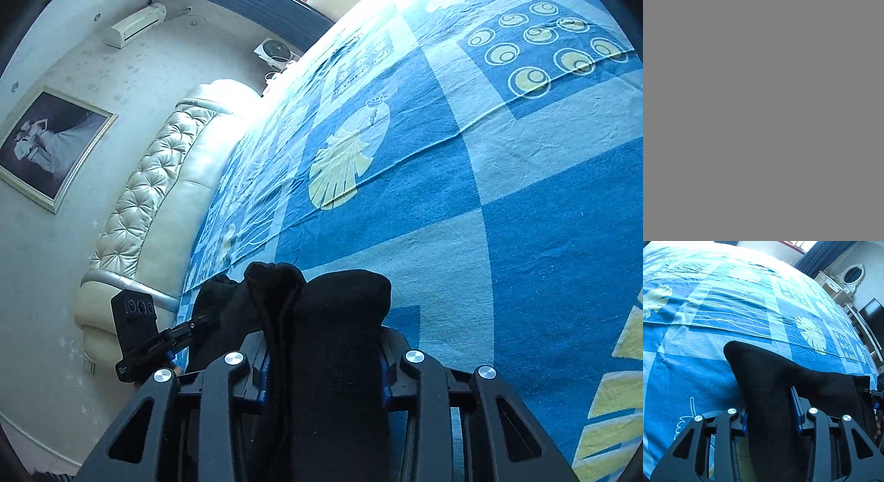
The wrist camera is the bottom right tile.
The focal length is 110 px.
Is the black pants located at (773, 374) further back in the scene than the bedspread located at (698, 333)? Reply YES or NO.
NO

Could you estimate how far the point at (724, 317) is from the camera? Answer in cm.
Its depth is about 18.5 cm.

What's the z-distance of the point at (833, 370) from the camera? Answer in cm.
Depth: 25.6 cm.

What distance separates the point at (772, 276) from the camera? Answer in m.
Depth: 0.431 m.

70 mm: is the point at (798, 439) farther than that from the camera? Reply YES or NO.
YES

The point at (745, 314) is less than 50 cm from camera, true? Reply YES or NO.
YES

